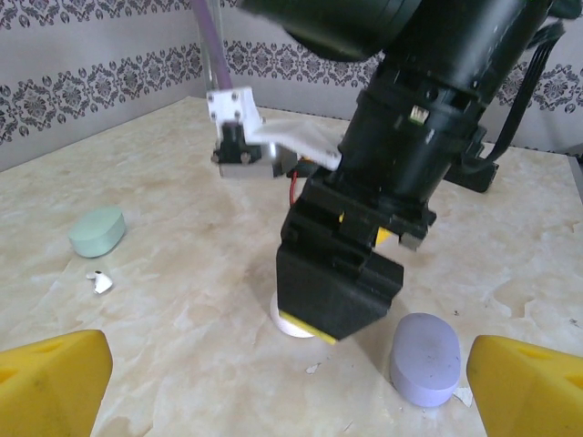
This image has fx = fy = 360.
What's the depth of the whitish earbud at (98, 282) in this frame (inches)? 11.8 inches from the camera.
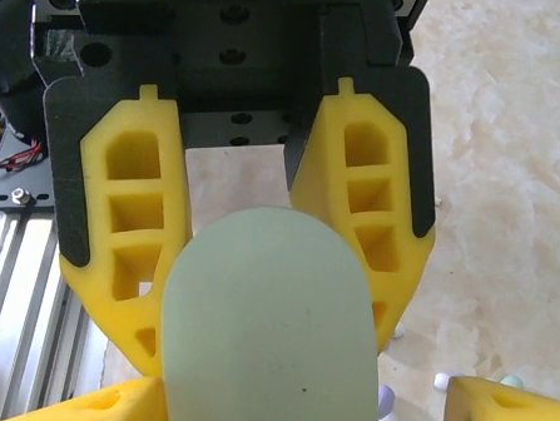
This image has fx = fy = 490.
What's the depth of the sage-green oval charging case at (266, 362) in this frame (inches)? 3.3 inches from the camera.
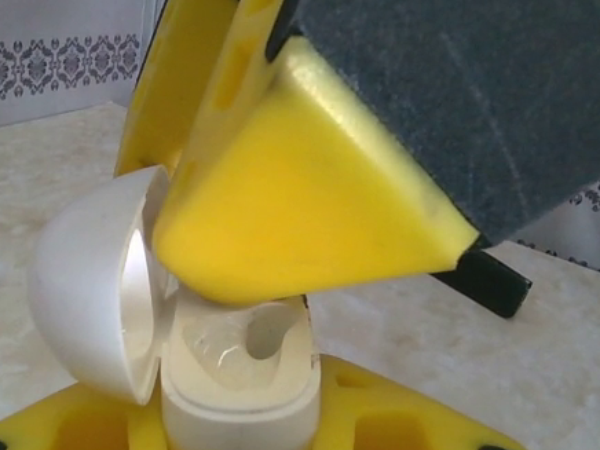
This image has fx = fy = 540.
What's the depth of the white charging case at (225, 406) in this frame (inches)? 2.4 inches from the camera.
